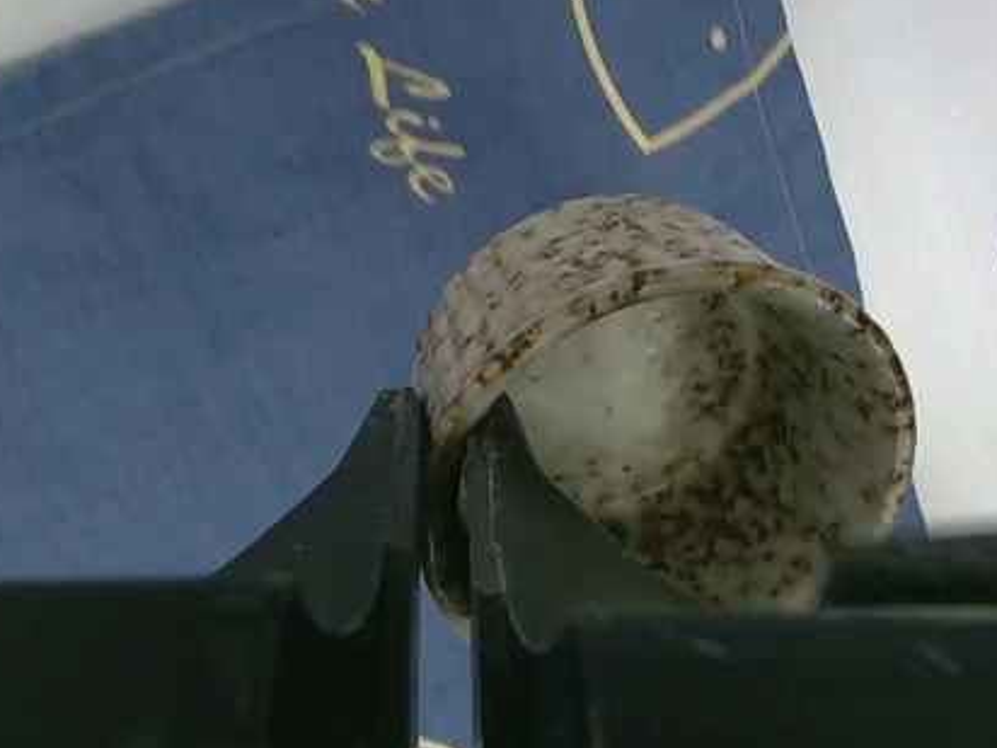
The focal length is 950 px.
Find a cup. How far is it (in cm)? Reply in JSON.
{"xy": [710, 398], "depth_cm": 16.7}
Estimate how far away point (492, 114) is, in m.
0.35
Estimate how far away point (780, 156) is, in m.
0.38
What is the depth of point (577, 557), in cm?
8.3
